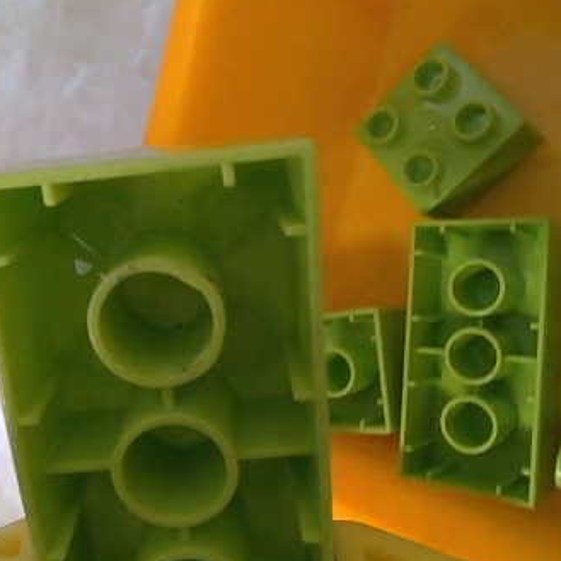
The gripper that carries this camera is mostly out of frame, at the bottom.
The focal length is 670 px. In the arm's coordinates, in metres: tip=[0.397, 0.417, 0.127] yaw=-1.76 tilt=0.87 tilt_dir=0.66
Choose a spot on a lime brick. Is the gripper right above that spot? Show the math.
Lime brick: pixel (162, 449)
Where the gripper would land: (200, 555)
Offset right in the image ≈ 0.005 m (measured in the arm's xy plane; from this camera angle, the point appears left of the landing spot)
Offset up in the image ≈ 0.016 m
Image right, in the arm's axes = (cos(yaw), sin(yaw)) = (cos(-1.76), sin(-1.76)) = (-0.188, -0.982)
Image up, in the arm's axes = (-sin(yaw), cos(yaw)) = (0.982, -0.188)
Move = offset right · image right + offset up · image up = 0.005 · (-0.188, -0.982) + 0.016 · (0.982, -0.188) = (0.015, -0.008) m
Target = tip + move = (0.397, 0.417) + (0.015, -0.008) = (0.412, 0.409) m
Length of the move = √(0.015² + (-0.008)²) = 0.017 m
Lined up (within 0.02 m)? 0.017 < 0.02, so yes
